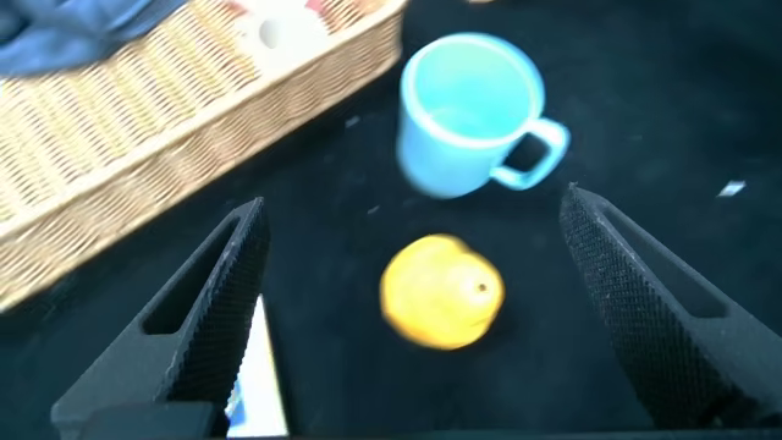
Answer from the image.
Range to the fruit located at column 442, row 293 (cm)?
about 21.8 centimeters
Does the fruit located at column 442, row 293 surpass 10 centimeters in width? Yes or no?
no
